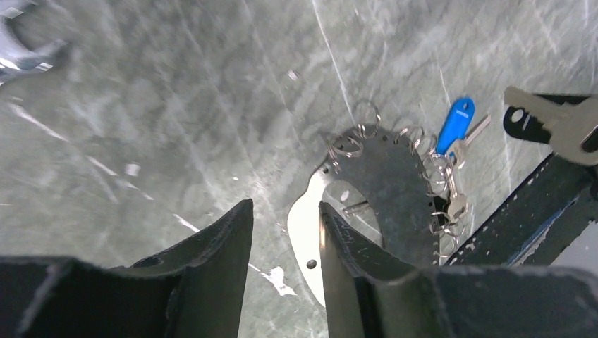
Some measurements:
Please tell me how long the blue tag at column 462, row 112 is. about 4.6 centimeters
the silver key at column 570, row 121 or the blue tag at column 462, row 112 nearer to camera the silver key
